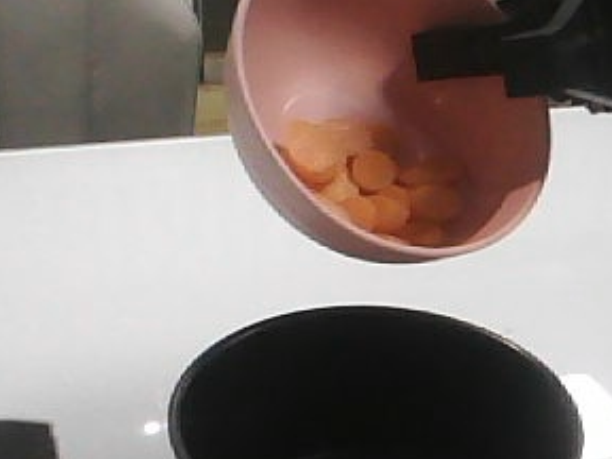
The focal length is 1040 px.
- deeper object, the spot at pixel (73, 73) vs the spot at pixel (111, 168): The spot at pixel (73, 73)
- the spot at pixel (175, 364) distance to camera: 24 inches
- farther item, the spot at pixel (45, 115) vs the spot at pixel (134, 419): The spot at pixel (45, 115)
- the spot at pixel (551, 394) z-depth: 17 inches
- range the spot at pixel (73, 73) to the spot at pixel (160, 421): 34 inches
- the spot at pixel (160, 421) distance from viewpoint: 22 inches
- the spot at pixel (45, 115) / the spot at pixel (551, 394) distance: 41 inches
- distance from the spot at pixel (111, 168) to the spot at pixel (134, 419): 14 inches
